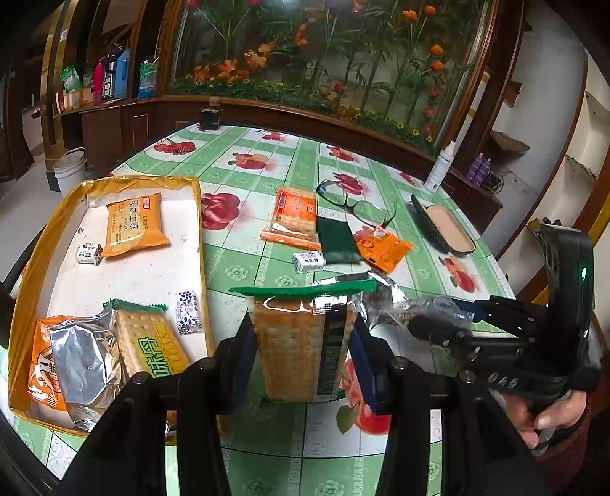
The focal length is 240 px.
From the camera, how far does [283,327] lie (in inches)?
3.94

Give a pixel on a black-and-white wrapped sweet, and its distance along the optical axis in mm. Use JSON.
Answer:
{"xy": [188, 313], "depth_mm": 171}

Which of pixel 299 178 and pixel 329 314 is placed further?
pixel 299 178

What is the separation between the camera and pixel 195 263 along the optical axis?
0.226 meters

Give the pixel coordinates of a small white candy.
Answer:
[88,253]

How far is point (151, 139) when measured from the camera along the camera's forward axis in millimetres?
1119

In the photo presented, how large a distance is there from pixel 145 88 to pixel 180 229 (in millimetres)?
1437

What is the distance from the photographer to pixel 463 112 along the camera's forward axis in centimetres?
100.0

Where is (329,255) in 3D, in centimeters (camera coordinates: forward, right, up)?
(27.9, 3.2, 0.2)

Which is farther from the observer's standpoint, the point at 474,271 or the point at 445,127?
the point at 445,127

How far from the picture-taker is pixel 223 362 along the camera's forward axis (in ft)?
0.258

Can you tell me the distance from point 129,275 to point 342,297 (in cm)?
21.4

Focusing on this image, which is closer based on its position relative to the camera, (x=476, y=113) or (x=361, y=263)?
(x=361, y=263)

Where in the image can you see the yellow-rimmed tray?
[196,229]

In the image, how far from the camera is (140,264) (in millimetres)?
204

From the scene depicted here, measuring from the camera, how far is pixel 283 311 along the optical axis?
0.097 m

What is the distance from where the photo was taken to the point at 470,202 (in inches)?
49.92

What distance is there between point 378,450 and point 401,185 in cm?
59.4

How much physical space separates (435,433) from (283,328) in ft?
0.655

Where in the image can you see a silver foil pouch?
[81,366]

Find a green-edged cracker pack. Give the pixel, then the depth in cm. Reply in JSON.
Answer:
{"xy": [300, 339], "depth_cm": 10.4}

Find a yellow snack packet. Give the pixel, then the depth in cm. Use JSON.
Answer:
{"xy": [134, 224], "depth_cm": 21.3}

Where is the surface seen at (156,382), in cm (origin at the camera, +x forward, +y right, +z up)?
(6.7, -5.6, -4.8)
